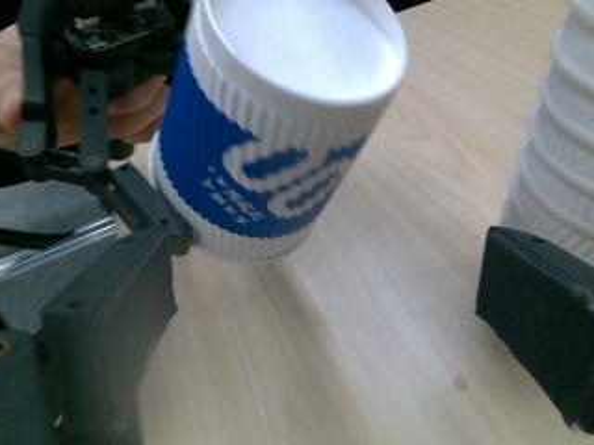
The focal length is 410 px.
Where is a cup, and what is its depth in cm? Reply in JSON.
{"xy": [288, 76], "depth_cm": 9.8}
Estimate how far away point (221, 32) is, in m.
0.10
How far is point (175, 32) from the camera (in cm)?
18.7
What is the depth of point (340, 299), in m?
0.23
